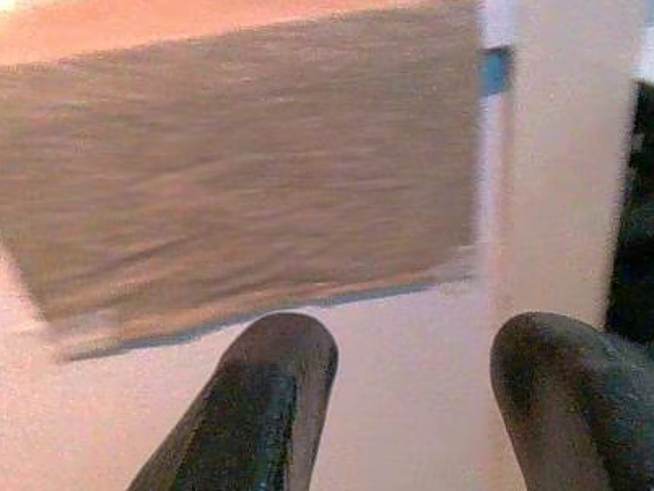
Now determine: point (576, 394) or point (418, 41), which is farther from the camera?
(a) point (576, 394) (b) point (418, 41)
(b) point (418, 41)
Say whether point (298, 358) is located less than 10 cm from the camera that shot this.
(a) Yes (b) No
(a) Yes
How far into the scene is point (360, 25), counting from the camera?
(a) 18.5 cm (b) 40.9 cm (c) 27.5 cm (d) 60.8 cm
(b) 40.9 cm
Point (360, 96) — depth?
(a) 93.3 cm (b) 203.0 cm (c) 42.9 cm (d) 19.7 cm
(c) 42.9 cm
what depth is point (303, 119) at
(a) 42.9 cm (b) 24.7 cm (c) 74.4 cm (d) 14.3 cm
(a) 42.9 cm
Guess how far point (147, 156) is from the lens.
(a) 27.8 cm (b) 42.0 cm
(b) 42.0 cm
Give me the direct distance from point (360, 96) to point (360, 25).
(a) 4.3 cm (b) 1.2 cm (c) 0.6 cm (d) 2.3 cm
(a) 4.3 cm
How far does point (147, 156) sit from point (418, 41)?
(a) 32.4 cm (b) 18.2 cm
(b) 18.2 cm
